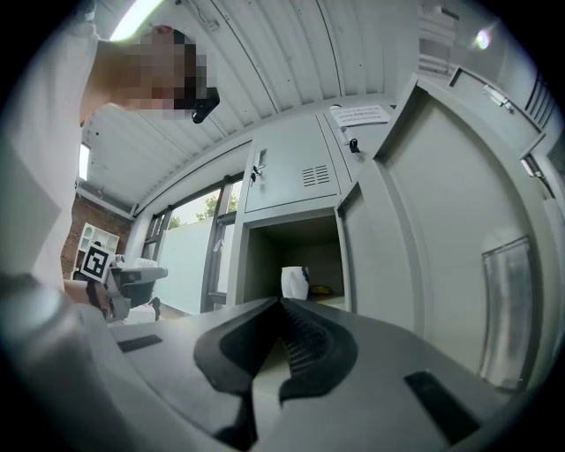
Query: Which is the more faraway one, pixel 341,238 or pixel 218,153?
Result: pixel 218,153
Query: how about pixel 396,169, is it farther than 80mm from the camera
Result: yes
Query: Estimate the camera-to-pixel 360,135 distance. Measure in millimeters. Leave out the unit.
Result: 322
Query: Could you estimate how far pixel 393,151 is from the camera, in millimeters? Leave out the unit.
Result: 123
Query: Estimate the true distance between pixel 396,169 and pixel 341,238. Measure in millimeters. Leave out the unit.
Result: 159
